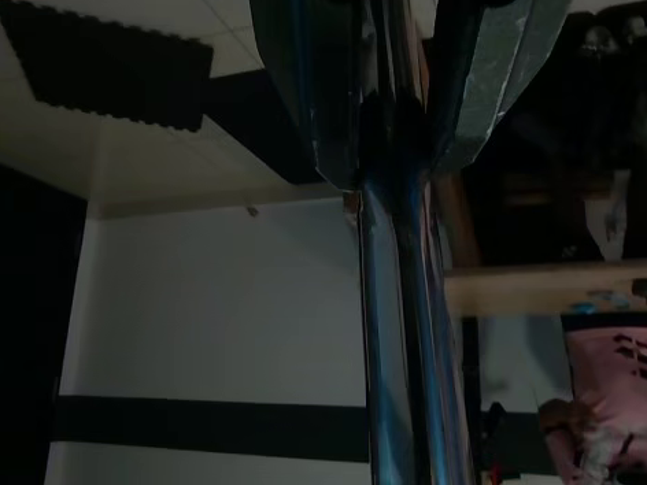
what depth is the surface at 586,55 at
A: 122 centimeters
B: 19 centimeters
C: 65 centimeters
D: 35 centimeters
Answer: A: 122 centimeters
What depth would a depth sensor at the camera report for the surface at 476,73?
A: 7 centimeters
B: 4 centimeters
C: 14 centimeters
Answer: A: 7 centimeters
From where the camera is, is the surface at 601,303 the more distant one compared to the surface at 407,191?
A: Yes
B: No
Answer: A: Yes
Hey, which is nearer the camera, the surface at 420,445 or the surface at 640,424?
A: the surface at 640,424
B: the surface at 420,445
Answer: B: the surface at 420,445
What is the depth value of the surface at 409,315?
A: 15 centimeters
B: 9 centimeters
Answer: B: 9 centimeters
